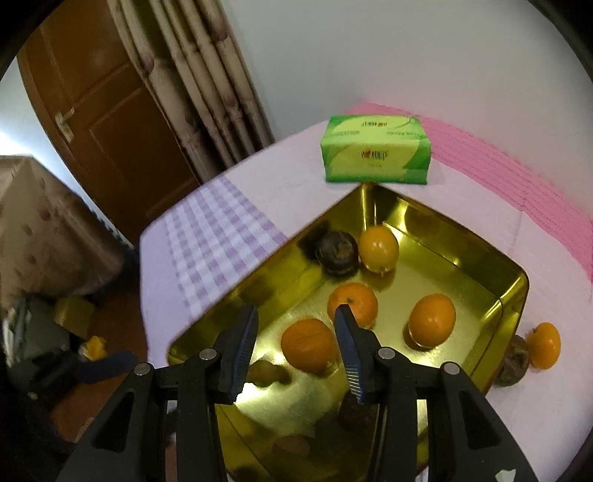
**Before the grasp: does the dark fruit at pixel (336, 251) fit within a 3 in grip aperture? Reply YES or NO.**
YES

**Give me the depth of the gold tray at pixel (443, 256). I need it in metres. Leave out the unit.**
0.183

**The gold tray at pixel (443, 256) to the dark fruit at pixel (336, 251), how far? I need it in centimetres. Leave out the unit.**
10.6

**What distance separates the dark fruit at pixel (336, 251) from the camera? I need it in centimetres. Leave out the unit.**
19.0

